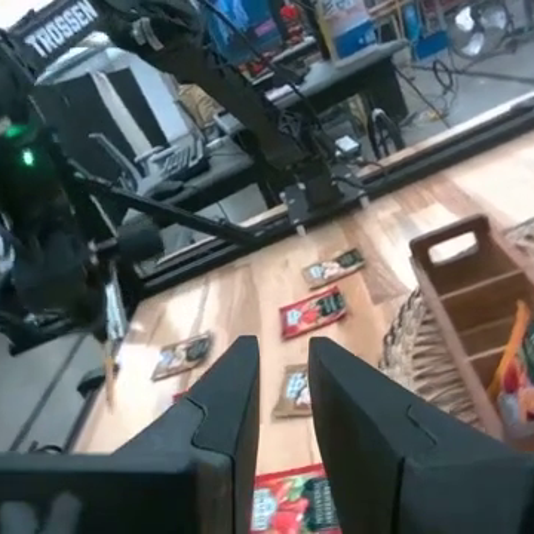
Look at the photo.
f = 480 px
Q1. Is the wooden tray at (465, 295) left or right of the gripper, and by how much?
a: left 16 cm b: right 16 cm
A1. b

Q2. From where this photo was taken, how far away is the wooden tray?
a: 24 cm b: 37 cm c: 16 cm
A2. b

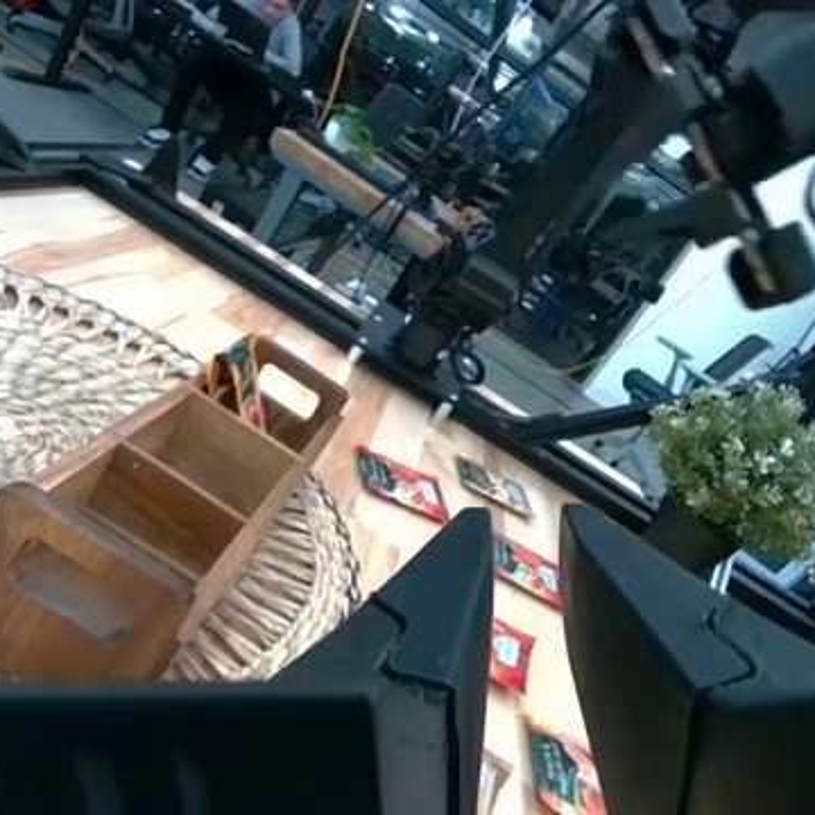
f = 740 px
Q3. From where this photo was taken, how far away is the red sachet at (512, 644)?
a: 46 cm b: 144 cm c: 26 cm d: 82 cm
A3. a

